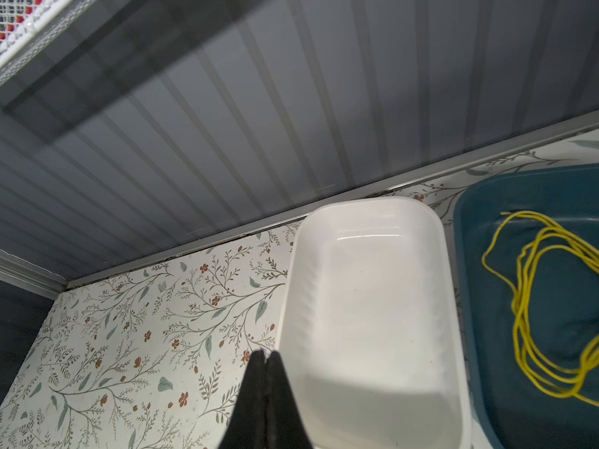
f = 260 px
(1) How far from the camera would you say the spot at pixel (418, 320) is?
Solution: 29.9 cm
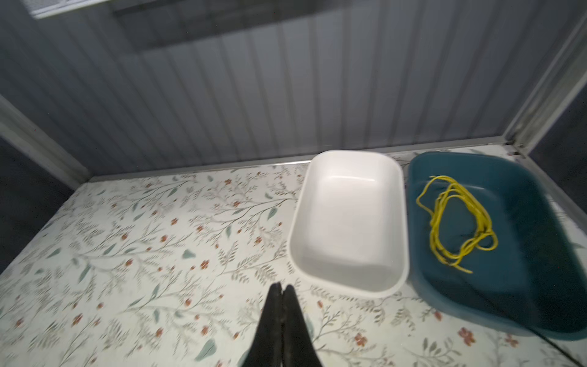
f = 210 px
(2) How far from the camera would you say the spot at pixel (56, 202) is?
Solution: 61.6 cm
